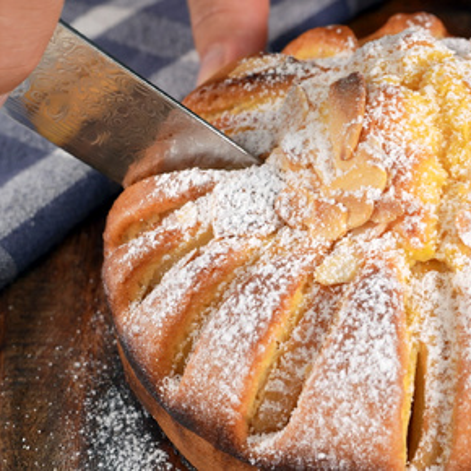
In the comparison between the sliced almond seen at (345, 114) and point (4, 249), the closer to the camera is the sliced almond seen at (345, 114).
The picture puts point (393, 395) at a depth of 29.9 centimetres.
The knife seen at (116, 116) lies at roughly 33.4 centimetres from the camera.
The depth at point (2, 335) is 37.8 centimetres.
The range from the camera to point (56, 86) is 32.4 centimetres.
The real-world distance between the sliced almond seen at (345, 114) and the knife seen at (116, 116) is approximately 6.3 centimetres.
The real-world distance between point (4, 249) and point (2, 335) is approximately 2.8 centimetres.
